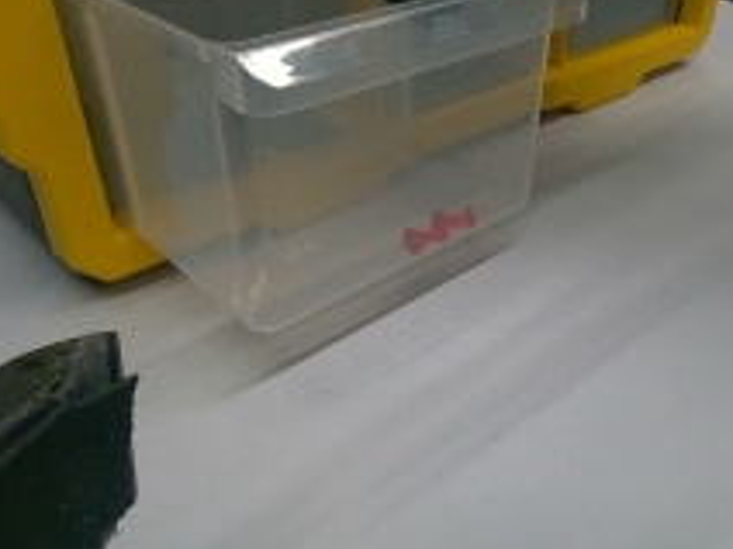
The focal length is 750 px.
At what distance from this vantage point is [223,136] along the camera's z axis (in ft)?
0.598

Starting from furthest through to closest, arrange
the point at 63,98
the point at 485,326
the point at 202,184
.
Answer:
1. the point at 485,326
2. the point at 63,98
3. the point at 202,184

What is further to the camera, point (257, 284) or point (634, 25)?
point (634, 25)

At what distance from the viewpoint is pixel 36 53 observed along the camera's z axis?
218mm

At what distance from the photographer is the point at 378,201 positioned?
22.1 centimetres

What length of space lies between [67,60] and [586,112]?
265 mm

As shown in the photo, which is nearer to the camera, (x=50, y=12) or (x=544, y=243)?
(x=50, y=12)

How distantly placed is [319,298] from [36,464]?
0.158 m

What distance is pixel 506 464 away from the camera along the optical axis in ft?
0.653

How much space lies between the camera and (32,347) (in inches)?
9.86

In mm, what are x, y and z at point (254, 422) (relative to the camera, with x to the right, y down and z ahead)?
(-32, 43, 217)

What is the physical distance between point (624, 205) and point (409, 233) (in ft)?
0.405

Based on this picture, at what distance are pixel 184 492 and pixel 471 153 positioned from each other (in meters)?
0.132

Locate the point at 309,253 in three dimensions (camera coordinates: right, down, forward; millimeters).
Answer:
(-15, -6, 213)

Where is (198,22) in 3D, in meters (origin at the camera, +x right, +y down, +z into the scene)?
(-0.052, -0.079, 0.243)

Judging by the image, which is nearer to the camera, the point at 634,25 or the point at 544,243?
the point at 544,243

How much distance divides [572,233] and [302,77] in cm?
16.2

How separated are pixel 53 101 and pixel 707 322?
0.216m

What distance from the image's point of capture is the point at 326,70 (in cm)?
17.1

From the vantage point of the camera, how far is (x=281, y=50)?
6.52 inches

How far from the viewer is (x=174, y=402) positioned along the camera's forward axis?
0.742ft

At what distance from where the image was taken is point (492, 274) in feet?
0.896

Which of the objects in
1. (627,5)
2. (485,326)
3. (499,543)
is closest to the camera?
(499,543)
